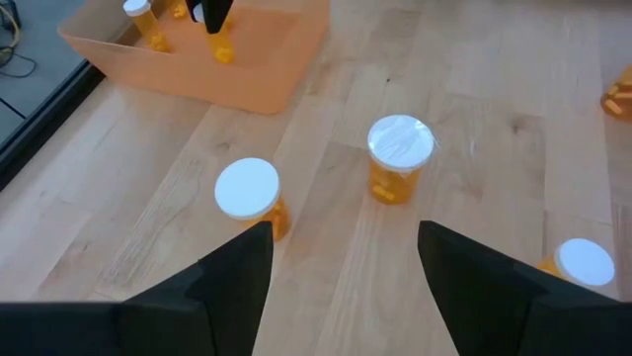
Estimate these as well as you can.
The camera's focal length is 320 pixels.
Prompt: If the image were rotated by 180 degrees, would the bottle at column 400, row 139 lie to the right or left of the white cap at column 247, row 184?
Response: left

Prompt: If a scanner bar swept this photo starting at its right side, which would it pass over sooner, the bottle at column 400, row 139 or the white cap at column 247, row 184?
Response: the bottle

